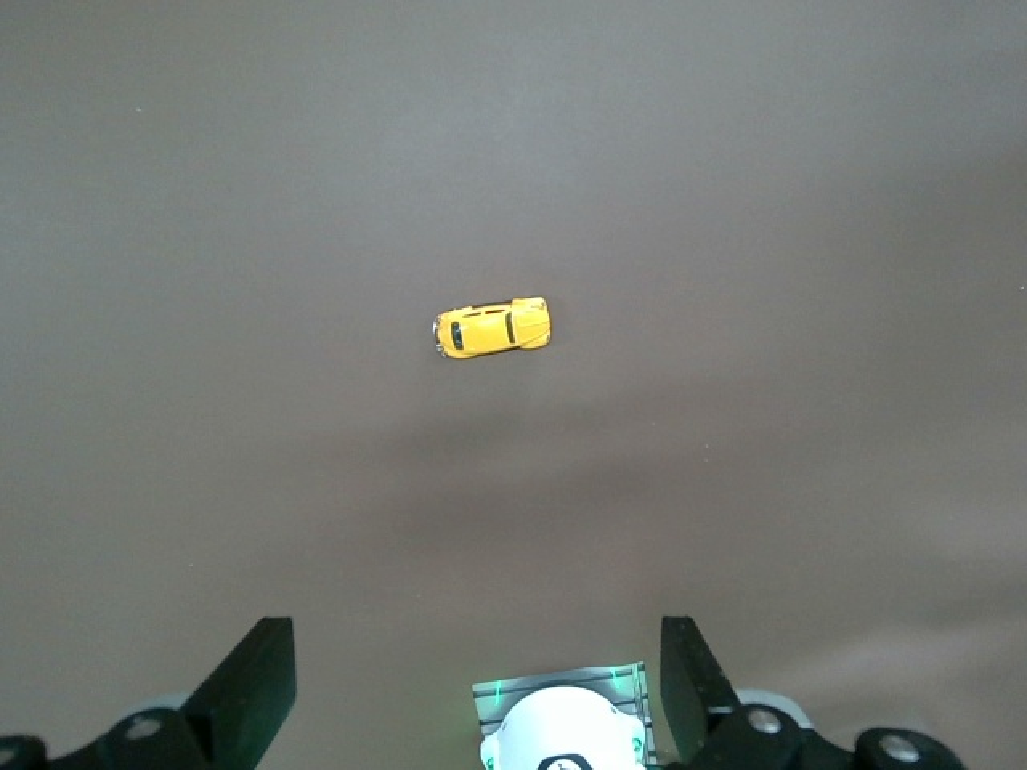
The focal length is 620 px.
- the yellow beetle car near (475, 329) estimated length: 4.2 inches
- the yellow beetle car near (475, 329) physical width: 1.8 inches
